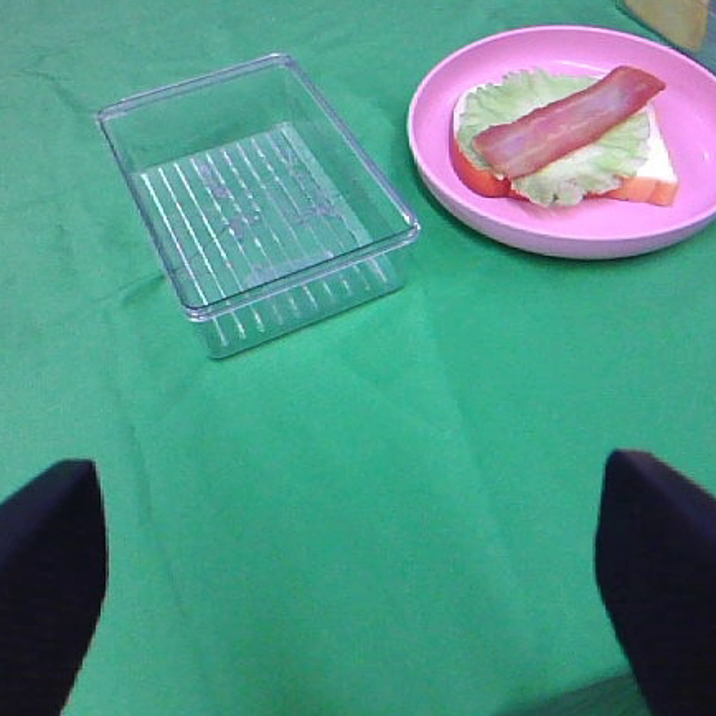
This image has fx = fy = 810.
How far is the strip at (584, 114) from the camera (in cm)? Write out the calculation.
Real span ≈ 12.3 cm
Endpoints: (488, 160), (658, 80)
Apparent span = sqrt((658 - 488)^2 + (160 - 80)^2) = 188 px
Depth = focal length * real span / apparent span = 810 * 12.3 / 188 = 53.0 cm
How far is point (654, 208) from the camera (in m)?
0.498
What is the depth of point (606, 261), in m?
0.477
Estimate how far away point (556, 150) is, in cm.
49.8
